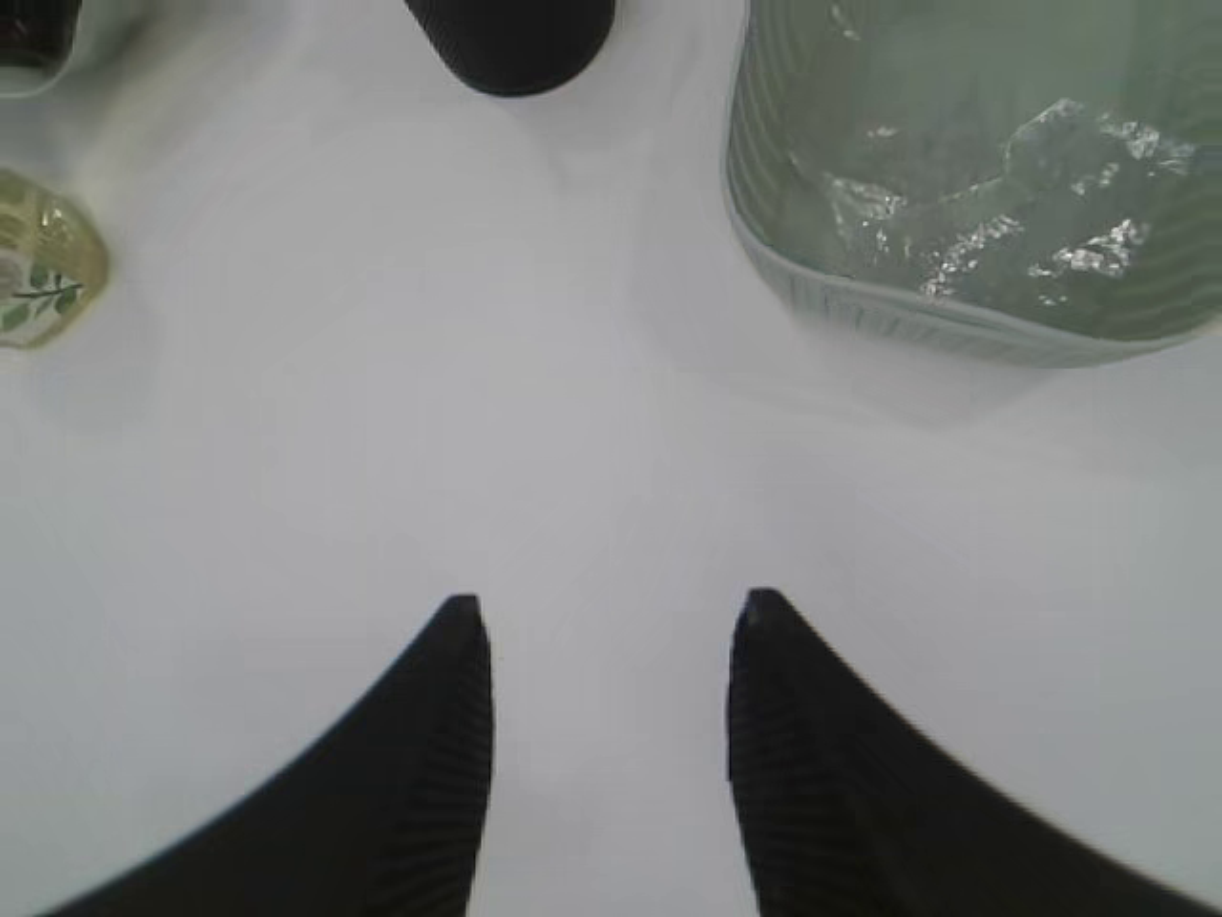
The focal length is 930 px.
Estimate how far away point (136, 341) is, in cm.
39.7
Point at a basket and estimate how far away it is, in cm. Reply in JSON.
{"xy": [766, 249], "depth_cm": 26.0}
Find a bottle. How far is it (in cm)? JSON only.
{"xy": [37, 260], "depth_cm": 36.4}
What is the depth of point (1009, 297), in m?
0.329
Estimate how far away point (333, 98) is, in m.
0.396
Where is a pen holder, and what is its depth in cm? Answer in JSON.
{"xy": [510, 41], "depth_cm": 33.8}
